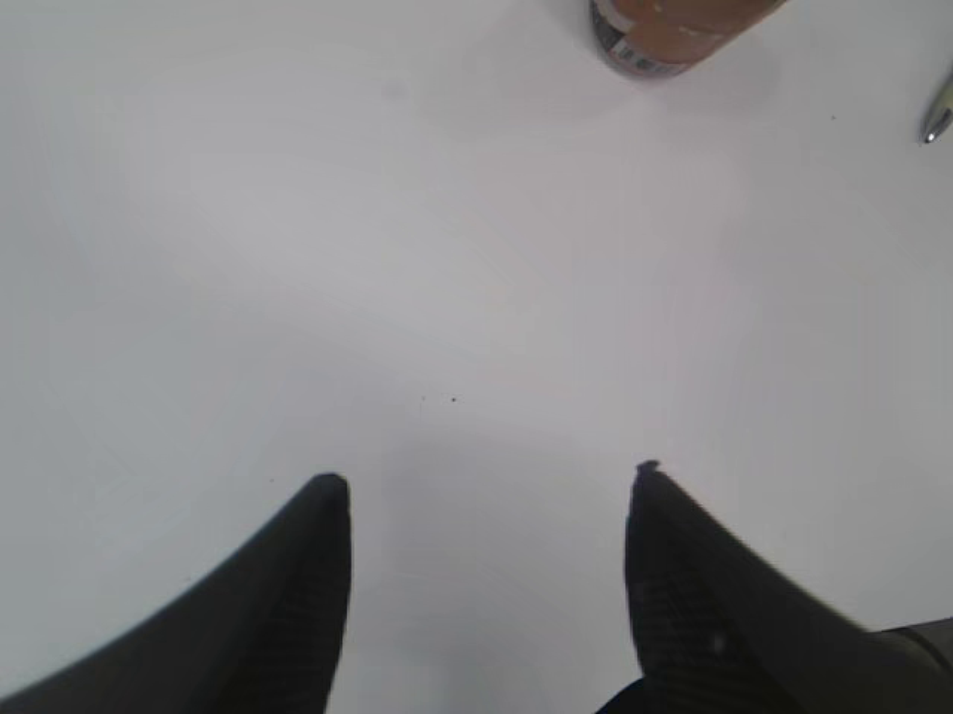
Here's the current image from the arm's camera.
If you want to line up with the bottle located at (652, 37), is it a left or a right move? Hmm, right.
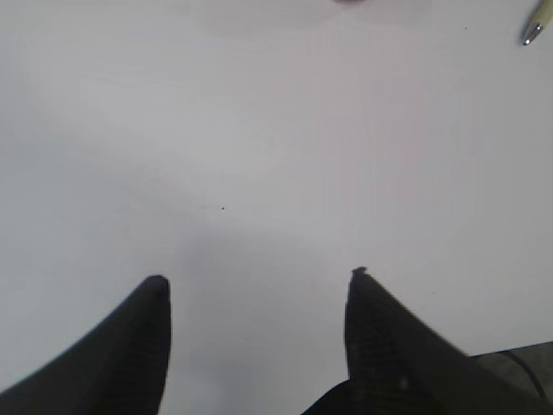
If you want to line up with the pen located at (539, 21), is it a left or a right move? Hmm, right.
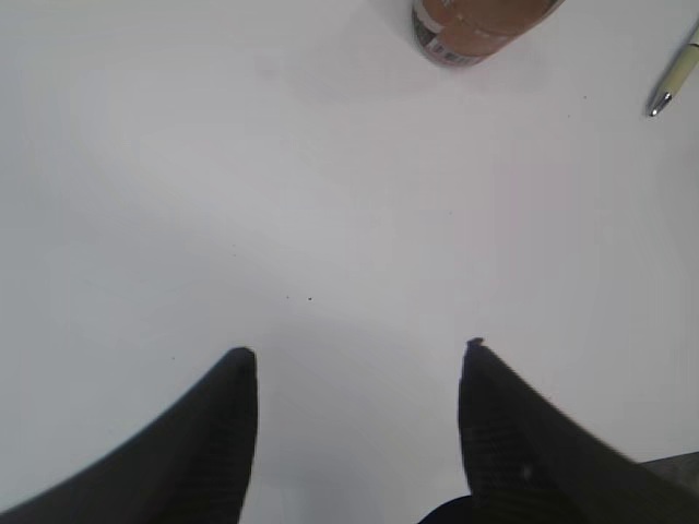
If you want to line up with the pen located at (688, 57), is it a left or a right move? Hmm, right.
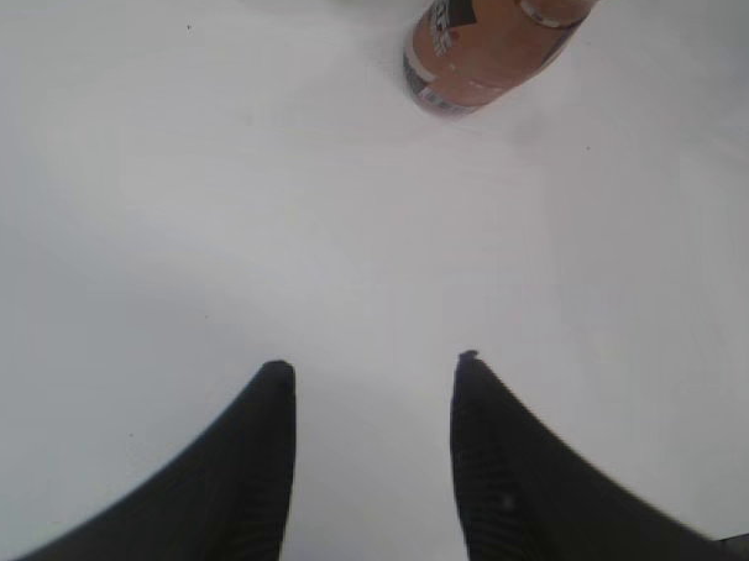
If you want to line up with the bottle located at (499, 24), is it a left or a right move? Hmm, right.
